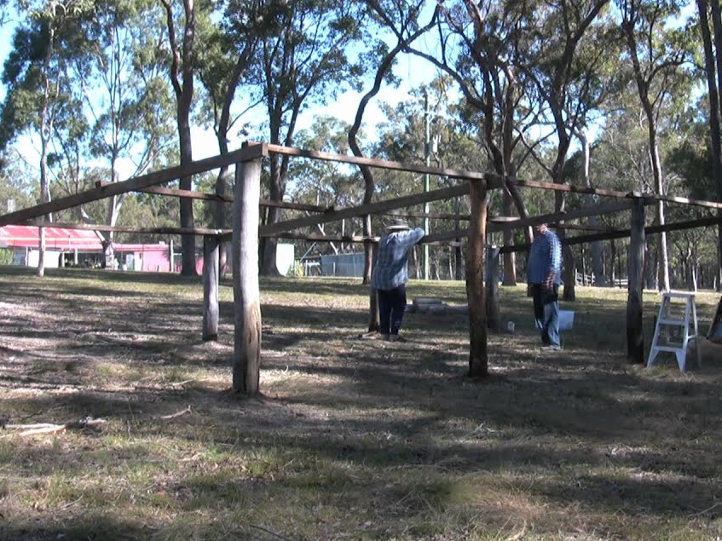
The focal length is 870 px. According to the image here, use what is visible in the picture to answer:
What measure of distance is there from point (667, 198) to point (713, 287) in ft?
226

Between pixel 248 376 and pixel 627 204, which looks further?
pixel 627 204

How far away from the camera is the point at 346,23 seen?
87.4 ft

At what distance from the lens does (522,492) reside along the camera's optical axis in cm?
484

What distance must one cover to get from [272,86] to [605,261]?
4820cm

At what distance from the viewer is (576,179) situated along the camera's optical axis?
40.5 meters

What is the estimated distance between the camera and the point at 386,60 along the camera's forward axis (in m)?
23.8

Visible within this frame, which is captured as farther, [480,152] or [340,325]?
[480,152]

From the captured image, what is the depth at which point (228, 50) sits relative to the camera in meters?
27.9

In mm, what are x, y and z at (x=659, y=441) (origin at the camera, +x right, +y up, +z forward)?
(2158, -1240, 6222)

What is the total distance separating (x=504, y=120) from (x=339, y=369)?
52.4 feet

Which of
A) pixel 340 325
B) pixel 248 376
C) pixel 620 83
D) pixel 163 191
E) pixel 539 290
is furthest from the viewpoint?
pixel 620 83

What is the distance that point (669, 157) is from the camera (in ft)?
112

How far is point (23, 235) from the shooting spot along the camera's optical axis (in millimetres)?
67211

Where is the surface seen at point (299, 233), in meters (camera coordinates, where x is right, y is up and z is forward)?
(-0.79, 0.48, 11.32)

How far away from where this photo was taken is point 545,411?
7.16m

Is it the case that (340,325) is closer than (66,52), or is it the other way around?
(340,325)

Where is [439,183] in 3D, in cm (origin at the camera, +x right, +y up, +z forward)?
(391, 433, 4305)

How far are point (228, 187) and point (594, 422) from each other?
30.3 metres

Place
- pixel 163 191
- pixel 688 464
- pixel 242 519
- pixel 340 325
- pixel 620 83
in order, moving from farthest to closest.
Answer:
pixel 620 83
pixel 340 325
pixel 163 191
pixel 688 464
pixel 242 519

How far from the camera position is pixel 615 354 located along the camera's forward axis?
35.1 feet

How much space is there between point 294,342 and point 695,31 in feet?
52.1

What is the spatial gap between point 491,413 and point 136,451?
9.50 feet
